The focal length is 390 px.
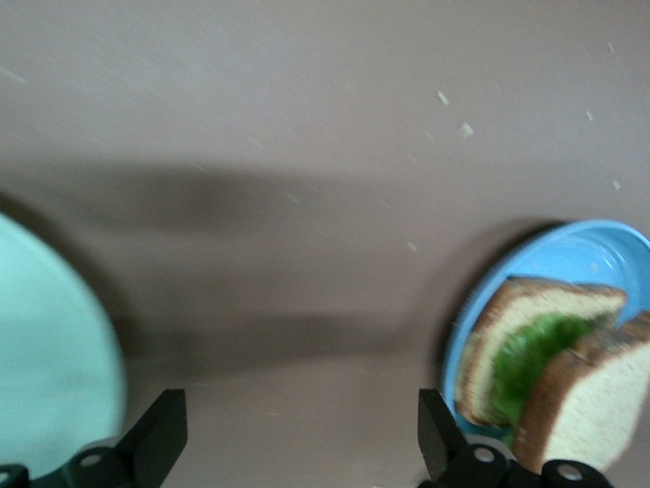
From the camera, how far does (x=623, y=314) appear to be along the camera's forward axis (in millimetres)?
311

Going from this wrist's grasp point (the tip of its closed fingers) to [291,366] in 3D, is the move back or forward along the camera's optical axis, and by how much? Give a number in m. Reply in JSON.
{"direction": "forward", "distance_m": 0.078}

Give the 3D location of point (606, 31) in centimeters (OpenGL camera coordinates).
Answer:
(17.6, 13.7, -24.7)

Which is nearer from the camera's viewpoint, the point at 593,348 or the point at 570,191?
the point at 593,348

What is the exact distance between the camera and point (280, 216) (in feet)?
0.697

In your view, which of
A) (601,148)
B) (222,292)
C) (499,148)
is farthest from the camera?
(601,148)

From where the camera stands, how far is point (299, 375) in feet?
0.805

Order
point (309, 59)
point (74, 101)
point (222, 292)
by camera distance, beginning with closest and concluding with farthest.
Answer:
1. point (74, 101)
2. point (309, 59)
3. point (222, 292)

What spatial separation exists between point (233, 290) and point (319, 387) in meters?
0.090

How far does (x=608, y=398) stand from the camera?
0.232 metres

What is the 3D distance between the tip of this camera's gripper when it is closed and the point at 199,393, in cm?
9.2

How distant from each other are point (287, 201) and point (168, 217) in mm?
61

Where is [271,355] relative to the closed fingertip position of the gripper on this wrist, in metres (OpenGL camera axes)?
(-0.024, -0.002, -0.071)

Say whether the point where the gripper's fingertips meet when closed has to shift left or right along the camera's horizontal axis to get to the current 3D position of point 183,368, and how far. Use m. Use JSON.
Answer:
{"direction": "left", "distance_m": 0.071}

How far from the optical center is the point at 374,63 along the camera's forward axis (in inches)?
8.08

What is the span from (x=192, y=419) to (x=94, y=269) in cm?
10.4

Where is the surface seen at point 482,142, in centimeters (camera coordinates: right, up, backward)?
(9.5, 6.5, -24.1)

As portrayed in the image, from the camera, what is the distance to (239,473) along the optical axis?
0.824ft

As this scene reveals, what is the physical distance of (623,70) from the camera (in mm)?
261

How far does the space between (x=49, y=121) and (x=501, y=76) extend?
236 millimetres

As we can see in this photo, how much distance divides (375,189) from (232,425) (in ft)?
0.546

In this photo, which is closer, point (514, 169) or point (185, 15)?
point (185, 15)

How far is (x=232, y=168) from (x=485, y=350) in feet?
0.597

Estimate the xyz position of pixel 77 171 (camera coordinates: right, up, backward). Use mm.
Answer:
(-112, 35, -175)

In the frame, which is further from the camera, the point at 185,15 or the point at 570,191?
the point at 570,191

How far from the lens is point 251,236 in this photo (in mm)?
210

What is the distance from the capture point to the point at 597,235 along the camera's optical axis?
0.917ft
